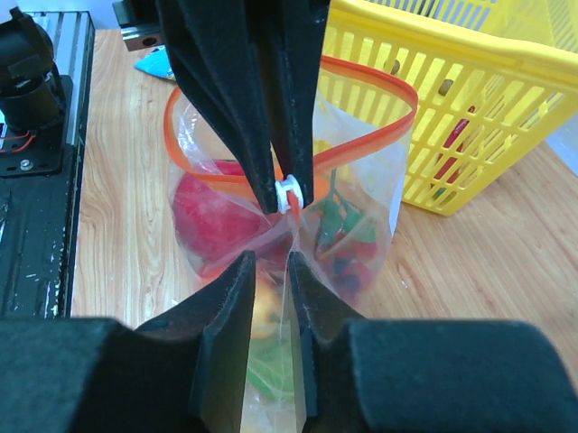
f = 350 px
### Depth estimate for the spot at pixel (191, 323), please. Answer in meters. Return JSON.
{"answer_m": 0.075}

### I'd like the distance from the camera to the spot at pixel (153, 275). Answer in meters. Return JSON.
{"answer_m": 0.375}

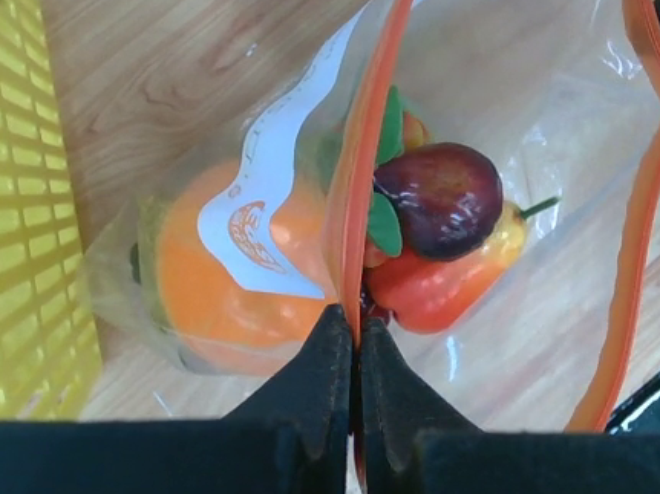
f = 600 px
### Depth estimate for the spot at pixel (190, 230), please. Answer in meters. Return JSON.
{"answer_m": 0.211}

### I'd like the distance from the camera to the spot at pixel (65, 329). Answer in meters. Return JSON.
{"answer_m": 0.309}

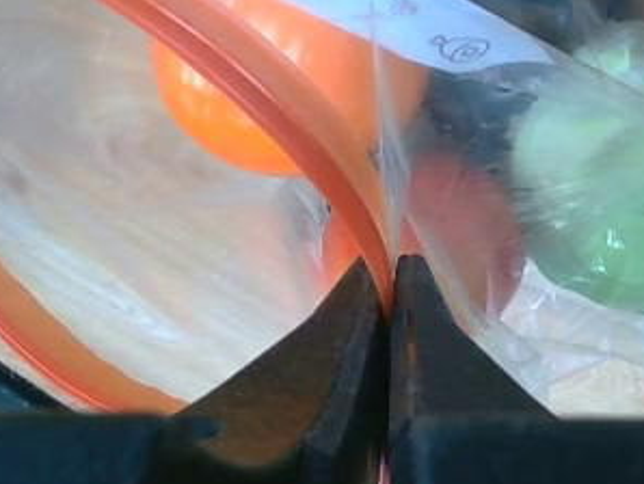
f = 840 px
### Depth estimate for the spot at pixel (344, 173), please. Answer in meters. Return JSON.
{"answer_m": 0.118}

### I'd like the distance from the camera to the spot at pixel (396, 346). Answer in meters. Return JSON.
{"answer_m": 0.104}

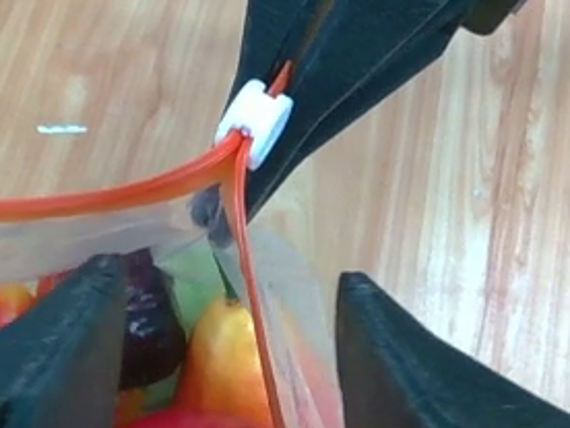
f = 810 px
### Depth estimate for the spot at pixel (523, 402), please. Answer in meters. Return JSON.
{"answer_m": 0.088}

### I'd like the distance from the camera to the spot at pixel (372, 9). Answer in meters. Return JSON.
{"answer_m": 0.148}

